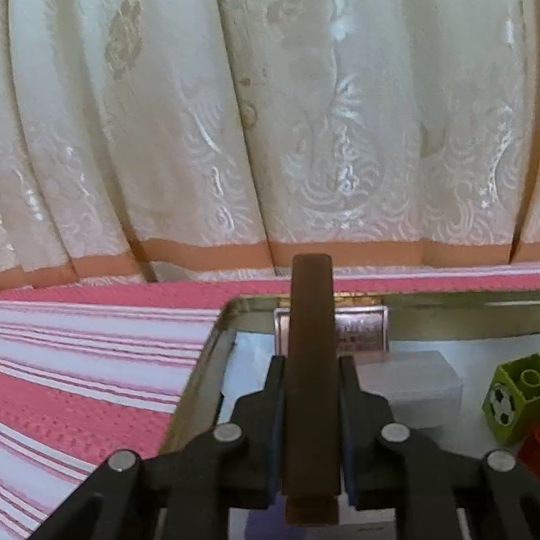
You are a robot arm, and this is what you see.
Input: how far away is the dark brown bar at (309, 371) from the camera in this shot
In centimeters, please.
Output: 10.4 cm.
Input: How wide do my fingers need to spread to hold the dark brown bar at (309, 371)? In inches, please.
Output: 0.6 in.
